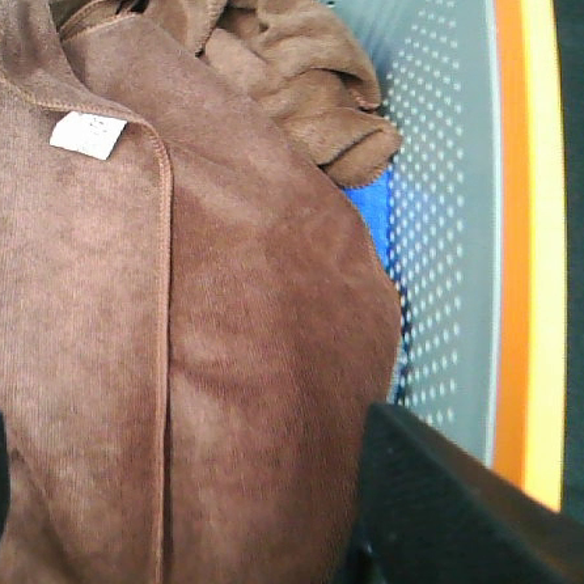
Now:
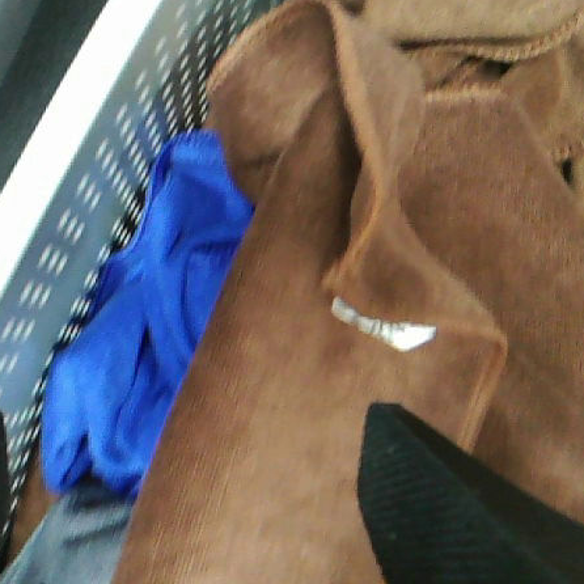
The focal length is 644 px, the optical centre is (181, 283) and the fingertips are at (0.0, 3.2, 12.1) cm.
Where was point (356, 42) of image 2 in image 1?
out of view
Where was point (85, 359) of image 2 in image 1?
out of view
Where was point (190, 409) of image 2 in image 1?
out of view
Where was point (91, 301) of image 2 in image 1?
out of view
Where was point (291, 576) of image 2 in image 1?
[70, 313]
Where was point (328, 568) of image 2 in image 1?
[96, 304]
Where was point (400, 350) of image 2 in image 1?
[108, 164]
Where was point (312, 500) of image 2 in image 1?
[72, 265]
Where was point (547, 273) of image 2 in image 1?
[198, 106]
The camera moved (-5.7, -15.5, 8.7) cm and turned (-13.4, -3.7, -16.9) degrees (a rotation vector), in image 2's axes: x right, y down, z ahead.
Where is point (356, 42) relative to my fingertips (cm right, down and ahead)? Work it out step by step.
Same point in image 1: out of view, so can't triangulate
Depth ~ 16.4 cm
Right of the camera = (x - centre x) * depth / focal length = (356 - 181) * 16.4 / 644 = 4.5 cm
Down from the camera = (y - centre y) * depth / focal length = (42 - 283) * 16.4 / 644 = -6.1 cm
Offset = (right, down, depth) - fingertips = (4.5, -6.1, 16.4) - (0.0, 3.2, 12.1) = (4.5, -9.3, 4.3) cm
Between the fingers? no
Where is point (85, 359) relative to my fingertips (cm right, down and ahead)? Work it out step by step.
Same point in image 1: out of view, so can't triangulate
Depth ~ 21.8 cm
Right of the camera = (x - centre x) * depth / focal length = (85 - 181) * 21.8 / 644 = -3.2 cm
Down from the camera = (y - centre y) * depth / focal length = (359 - 283) * 21.8 / 644 = 2.6 cm
Offset = (right, down, depth) - fingertips = (-3.2, 2.6, 21.8) - (0.0, 3.2, 12.1) = (-3.2, -0.6, 9.7) cm
Between the fingers? no
